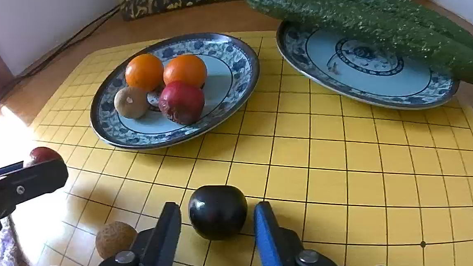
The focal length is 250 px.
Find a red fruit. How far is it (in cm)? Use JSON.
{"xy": [180, 100], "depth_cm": 15.9}
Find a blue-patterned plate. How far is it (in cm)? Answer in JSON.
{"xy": [233, 63], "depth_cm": 21.2}
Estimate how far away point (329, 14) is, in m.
0.174
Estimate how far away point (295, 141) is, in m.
0.156
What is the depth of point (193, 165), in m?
0.161
